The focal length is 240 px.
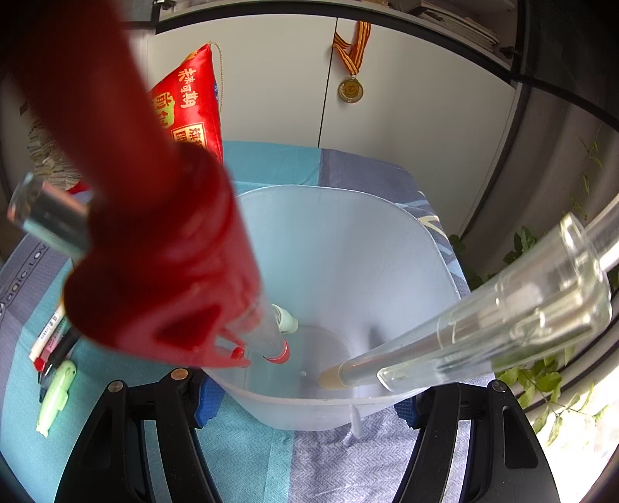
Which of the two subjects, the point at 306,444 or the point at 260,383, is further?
the point at 260,383

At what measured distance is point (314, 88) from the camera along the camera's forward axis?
454mm

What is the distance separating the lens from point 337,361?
13.1cm

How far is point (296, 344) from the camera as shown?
5.39 inches

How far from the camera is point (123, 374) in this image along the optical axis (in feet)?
0.331

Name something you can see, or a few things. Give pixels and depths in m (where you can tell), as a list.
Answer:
- translucent plastic cup [406,248]: 0.082 m
- red-capped pen [163,271]
- clear pen [484,329]
- light green highlighter [56,395]

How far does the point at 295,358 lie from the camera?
0.130m

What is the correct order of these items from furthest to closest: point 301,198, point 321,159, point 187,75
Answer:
point 321,159 → point 187,75 → point 301,198

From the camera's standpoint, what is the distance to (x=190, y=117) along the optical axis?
0.236 meters

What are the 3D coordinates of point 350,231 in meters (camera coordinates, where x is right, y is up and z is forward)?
(0.017, 0.013, 0.093)

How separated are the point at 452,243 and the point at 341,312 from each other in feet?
1.602

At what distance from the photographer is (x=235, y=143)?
1.223 feet

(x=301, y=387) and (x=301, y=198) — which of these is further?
(x=301, y=387)

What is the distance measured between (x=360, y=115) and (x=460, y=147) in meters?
0.293

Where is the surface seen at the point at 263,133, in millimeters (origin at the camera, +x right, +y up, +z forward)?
(-114, 340, 545)

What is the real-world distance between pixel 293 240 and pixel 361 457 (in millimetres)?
113

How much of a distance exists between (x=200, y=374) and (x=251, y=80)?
0.617 m

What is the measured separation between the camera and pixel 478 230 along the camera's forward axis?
25.97 inches
